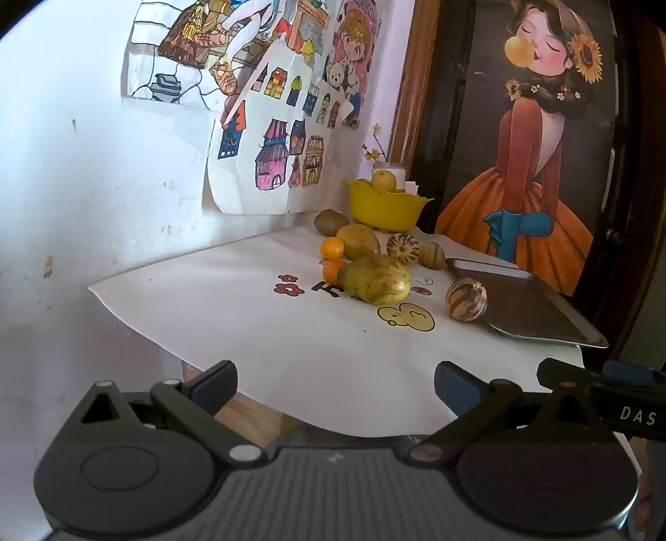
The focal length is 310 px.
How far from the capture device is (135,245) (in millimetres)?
271

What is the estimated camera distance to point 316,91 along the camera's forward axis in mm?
474

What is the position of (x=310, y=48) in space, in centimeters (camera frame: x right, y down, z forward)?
(-4.2, -40.6, 40.0)

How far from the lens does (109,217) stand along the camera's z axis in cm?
22.8

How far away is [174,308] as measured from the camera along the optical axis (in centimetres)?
23.2

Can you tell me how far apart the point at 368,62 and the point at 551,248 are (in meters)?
0.853

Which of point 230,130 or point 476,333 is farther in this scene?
point 230,130

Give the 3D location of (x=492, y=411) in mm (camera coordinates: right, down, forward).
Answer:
(43, 33, 72)

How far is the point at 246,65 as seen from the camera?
306mm

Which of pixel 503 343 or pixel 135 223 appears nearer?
pixel 135 223

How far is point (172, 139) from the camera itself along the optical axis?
10.43 inches

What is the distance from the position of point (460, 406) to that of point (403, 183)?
0.679 meters

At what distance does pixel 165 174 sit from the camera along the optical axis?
27.5cm

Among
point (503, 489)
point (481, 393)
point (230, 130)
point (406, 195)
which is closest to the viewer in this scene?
point (503, 489)

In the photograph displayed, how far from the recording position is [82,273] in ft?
0.706

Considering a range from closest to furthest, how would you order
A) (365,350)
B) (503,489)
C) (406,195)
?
1. (503,489)
2. (365,350)
3. (406,195)

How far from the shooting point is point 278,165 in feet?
1.497

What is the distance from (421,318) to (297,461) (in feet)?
0.919

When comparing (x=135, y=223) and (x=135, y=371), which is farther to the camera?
(x=135, y=371)

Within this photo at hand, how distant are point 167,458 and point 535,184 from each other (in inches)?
45.16

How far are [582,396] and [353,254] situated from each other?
1.290 ft

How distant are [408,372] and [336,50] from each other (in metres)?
0.599

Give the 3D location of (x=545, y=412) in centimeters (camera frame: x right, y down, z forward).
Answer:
(5.6, 3.3, 6.4)
